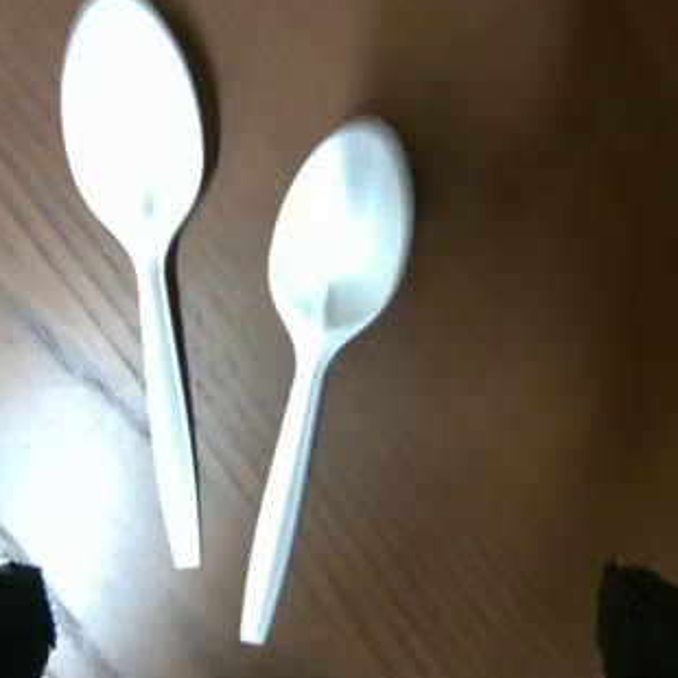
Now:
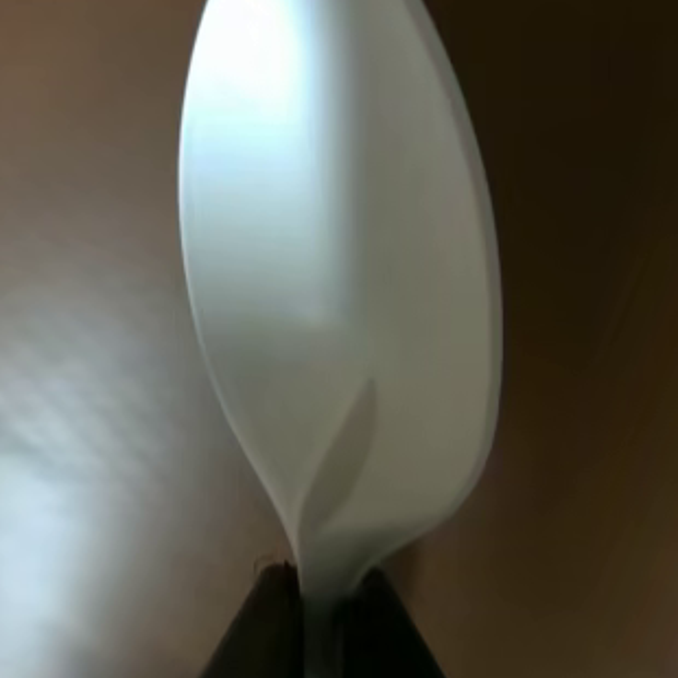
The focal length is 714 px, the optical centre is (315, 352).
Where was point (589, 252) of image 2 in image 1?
[658, 362]
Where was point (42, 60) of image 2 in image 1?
[253, 162]
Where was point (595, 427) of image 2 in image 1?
[643, 504]
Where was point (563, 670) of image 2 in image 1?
out of view
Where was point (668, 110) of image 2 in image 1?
out of view
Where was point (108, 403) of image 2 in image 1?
[255, 430]
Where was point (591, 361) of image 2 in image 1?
[647, 450]
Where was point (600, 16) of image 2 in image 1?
out of view
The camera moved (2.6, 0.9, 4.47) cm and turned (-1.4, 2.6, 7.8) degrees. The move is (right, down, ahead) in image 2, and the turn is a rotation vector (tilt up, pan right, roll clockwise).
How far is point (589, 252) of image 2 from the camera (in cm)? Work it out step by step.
In image 1: (658, 362)
Lens distortion: small
With the camera's turn undone = (658, 362) rotated by (1.4, -2.6, -7.8) degrees = (616, 301)
Shift in y = 301 - 252 = 49 px
Pixels from centre = 301 - 352 = -51 px
Depth = (focal length * move down - pixels from centre * move ahead) / shift = (714 * 0.9 - (-51) * 4.47) / 49 = (642.6 - (-227.97)) / 49 = 870.57 / 49 = 17.8 cm
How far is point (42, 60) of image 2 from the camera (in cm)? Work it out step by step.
In image 1: (253, 162)
Lens distortion: small
With the camera's turn undone = (253, 162) rotated by (1.4, -2.6, -7.8) degrees = (193, 155)
Shift in x = 193 - 42 = 151 px
Pixels from centre = 193 - 315 = -122 px
Depth = (focal length * move right - pixels from centre * move ahead) / shift = (714 * 2.6 - (-122) * 4.47) / 151 = (1856.4 - (-545.34)) / 151 = 2401.74 / 151 = 15.9 cm
